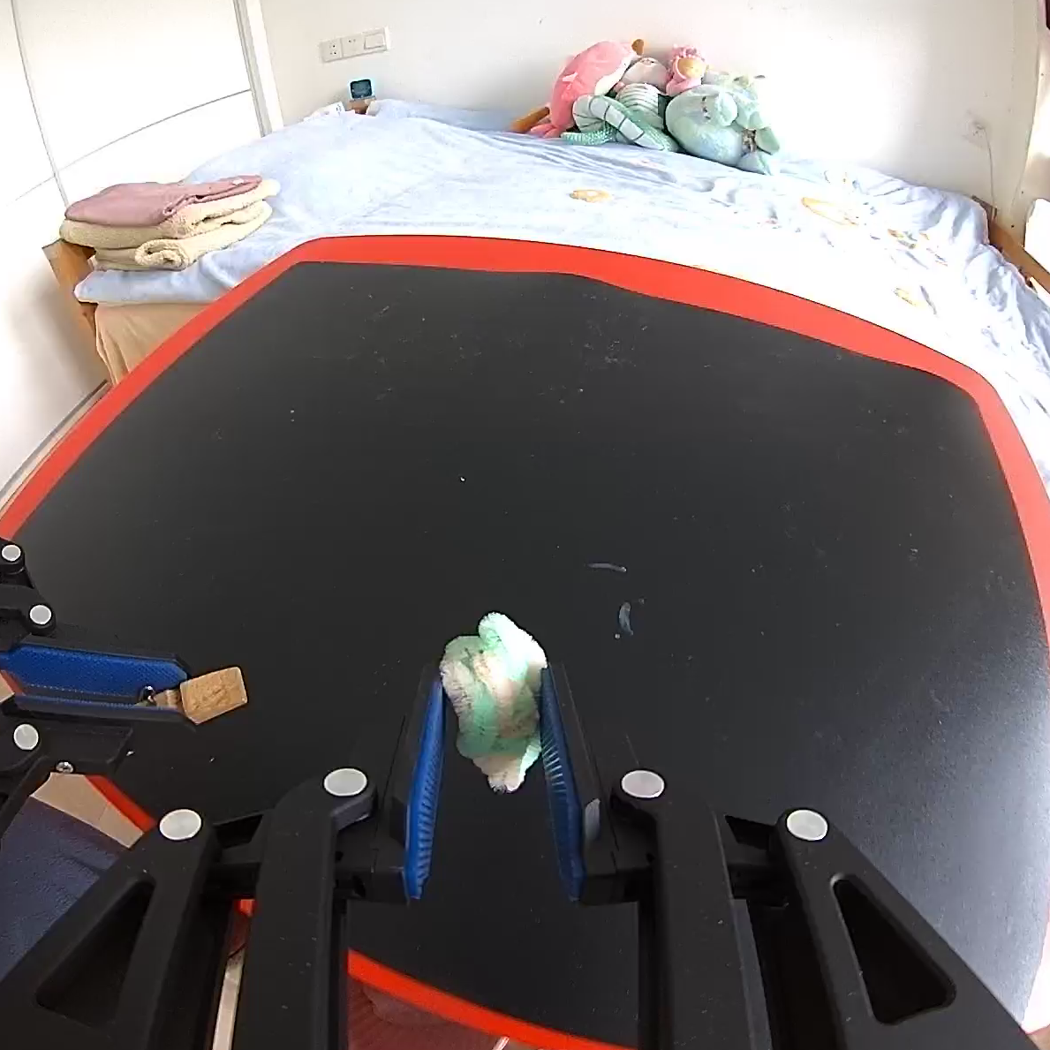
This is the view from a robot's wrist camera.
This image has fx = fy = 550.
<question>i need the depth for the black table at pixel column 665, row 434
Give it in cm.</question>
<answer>around 27.7 cm</answer>
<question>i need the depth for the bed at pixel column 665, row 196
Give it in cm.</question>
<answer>around 72.5 cm</answer>
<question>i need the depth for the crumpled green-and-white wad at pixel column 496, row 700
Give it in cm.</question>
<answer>around 11.0 cm</answer>
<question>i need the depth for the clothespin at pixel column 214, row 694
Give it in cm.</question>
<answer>around 13.5 cm</answer>
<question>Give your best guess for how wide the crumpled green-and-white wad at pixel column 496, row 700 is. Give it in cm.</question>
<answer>around 1.8 cm</answer>
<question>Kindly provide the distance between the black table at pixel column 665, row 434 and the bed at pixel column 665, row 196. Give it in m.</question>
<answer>around 0.711 m</answer>
